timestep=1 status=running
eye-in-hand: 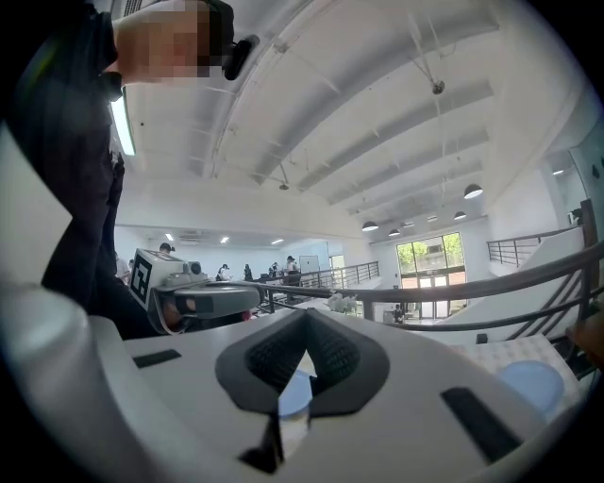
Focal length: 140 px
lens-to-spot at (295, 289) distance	1.46 m.
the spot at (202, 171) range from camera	2.73 m.
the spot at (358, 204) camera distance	5.99 m.
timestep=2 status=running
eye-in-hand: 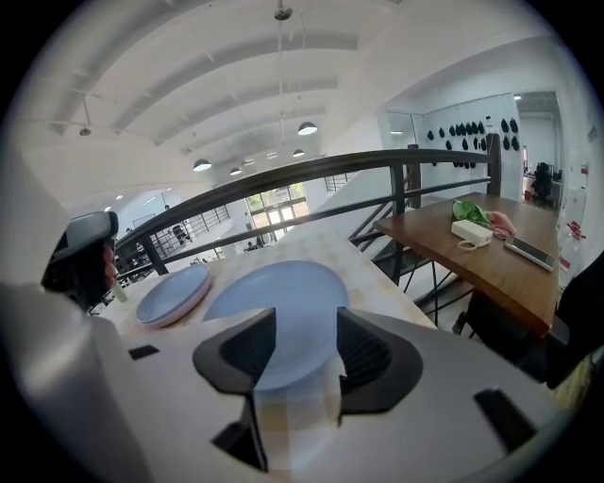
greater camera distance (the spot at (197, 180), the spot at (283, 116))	The spot at (197, 180).
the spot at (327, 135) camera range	5.12 m.
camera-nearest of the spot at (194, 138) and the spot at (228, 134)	The spot at (194, 138).
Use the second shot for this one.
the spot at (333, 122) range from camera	4.26 m.
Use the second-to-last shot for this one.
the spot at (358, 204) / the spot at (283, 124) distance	4.73 m.
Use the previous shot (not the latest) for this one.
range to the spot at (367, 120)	2.21 m.
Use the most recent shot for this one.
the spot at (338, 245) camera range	0.41 m.
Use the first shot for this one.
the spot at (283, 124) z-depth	2.18 m.
